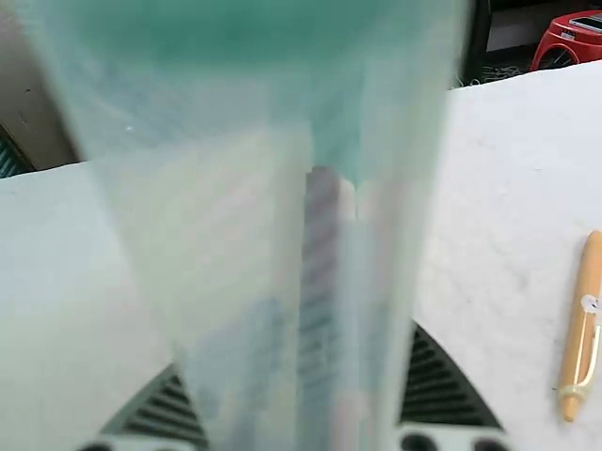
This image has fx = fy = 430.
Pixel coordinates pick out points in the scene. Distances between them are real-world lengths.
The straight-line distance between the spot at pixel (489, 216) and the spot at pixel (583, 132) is thirteen centimetres.
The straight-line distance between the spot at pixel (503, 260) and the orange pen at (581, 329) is five centimetres.
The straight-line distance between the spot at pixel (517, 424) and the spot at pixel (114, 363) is nineteen centimetres.
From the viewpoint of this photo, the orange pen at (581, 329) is twenty-one centimetres away.
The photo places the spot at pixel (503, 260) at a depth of twenty-five centimetres.
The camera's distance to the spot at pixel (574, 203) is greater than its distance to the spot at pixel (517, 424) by ten centimetres.
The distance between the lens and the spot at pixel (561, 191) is twenty-nine centimetres.
